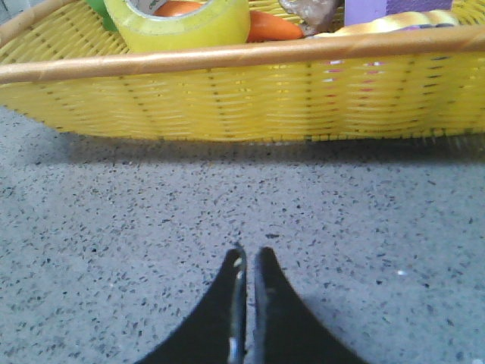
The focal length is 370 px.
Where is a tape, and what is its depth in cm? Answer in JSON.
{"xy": [221, 22], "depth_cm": 27.6}
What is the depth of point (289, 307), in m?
0.079
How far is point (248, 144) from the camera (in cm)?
23.4
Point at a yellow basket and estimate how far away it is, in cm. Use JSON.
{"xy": [71, 76], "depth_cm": 17.8}
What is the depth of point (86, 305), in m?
0.158
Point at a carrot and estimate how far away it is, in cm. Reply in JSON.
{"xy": [268, 26], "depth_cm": 32.5}
